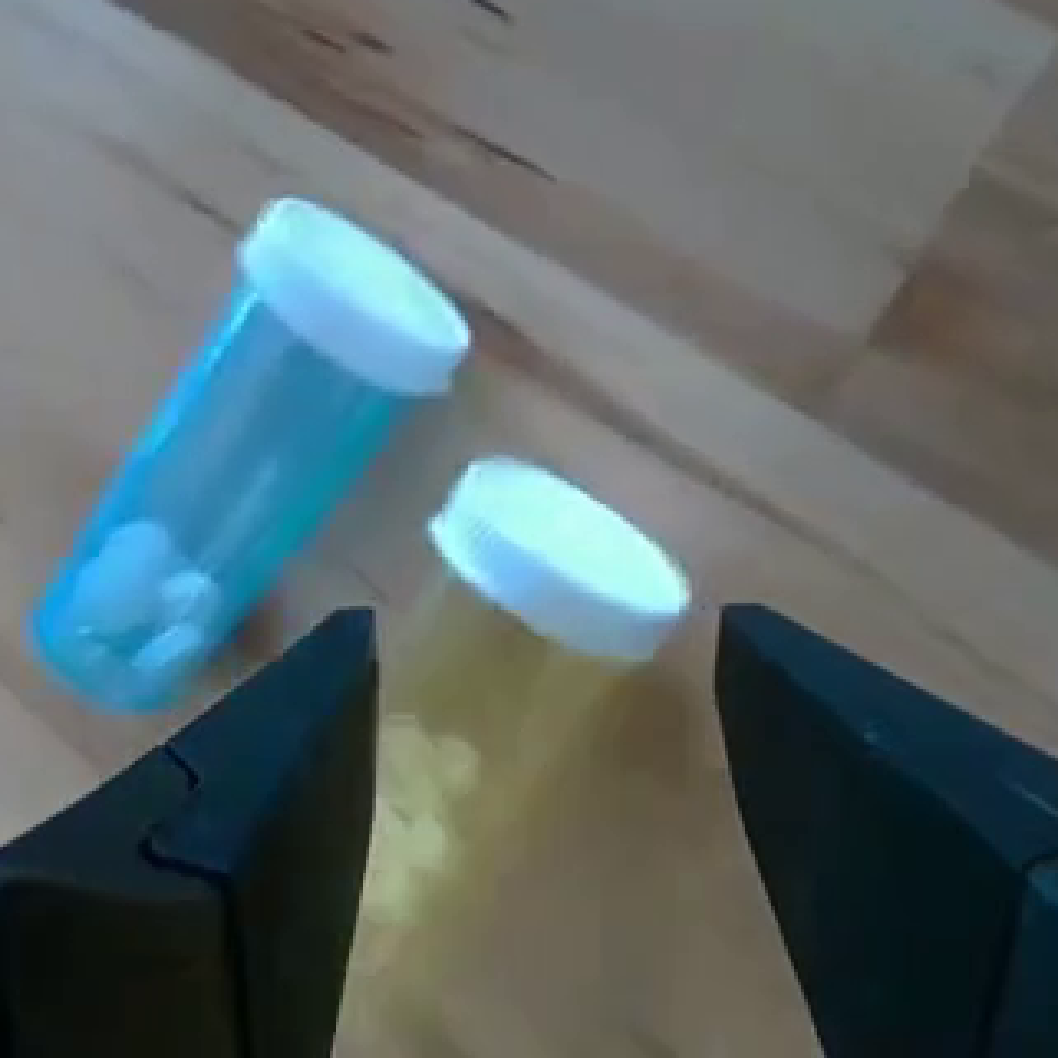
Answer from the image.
What's the real length of the blue bottle, longest dimension?
65 millimeters
the blue bottle broader than 10 millimeters
Write 1 for yes and 0 for no.
1
The blue bottle — depth?
122 millimeters
